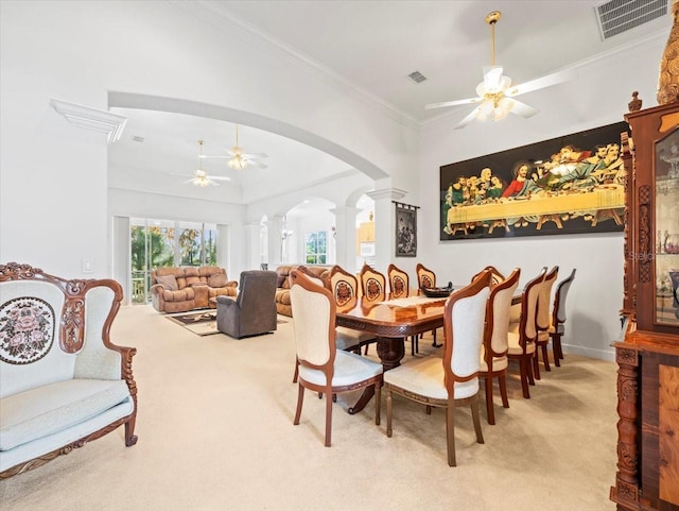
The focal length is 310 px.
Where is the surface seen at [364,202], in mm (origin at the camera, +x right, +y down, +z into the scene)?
(799, -1701, 10023)

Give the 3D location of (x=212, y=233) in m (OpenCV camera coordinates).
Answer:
(-3.94, -0.69, 9.72)

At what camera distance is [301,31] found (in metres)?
3.24

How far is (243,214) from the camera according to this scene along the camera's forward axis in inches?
394

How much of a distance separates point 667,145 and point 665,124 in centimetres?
9

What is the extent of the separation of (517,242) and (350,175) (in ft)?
11.8

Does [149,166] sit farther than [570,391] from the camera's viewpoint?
Yes

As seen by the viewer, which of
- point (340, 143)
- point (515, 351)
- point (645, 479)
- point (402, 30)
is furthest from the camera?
point (340, 143)

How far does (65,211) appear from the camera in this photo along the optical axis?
2.26m

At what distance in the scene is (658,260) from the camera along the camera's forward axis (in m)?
1.38

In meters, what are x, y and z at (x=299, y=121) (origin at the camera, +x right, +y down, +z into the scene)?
(-0.46, -1.55, 3.62)

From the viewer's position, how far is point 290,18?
10.0ft

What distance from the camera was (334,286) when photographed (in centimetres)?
324

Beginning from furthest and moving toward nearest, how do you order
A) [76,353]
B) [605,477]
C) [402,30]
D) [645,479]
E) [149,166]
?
[149,166] > [402,30] > [76,353] > [605,477] > [645,479]

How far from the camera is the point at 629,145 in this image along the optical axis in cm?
264

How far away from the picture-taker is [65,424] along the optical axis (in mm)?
1625

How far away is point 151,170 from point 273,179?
10.2 ft

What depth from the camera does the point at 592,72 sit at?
3734 millimetres

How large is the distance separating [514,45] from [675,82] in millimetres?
2687

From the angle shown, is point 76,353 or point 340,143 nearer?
point 76,353

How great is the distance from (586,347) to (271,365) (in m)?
3.78

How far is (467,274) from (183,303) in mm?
5918

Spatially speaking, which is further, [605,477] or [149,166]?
[149,166]
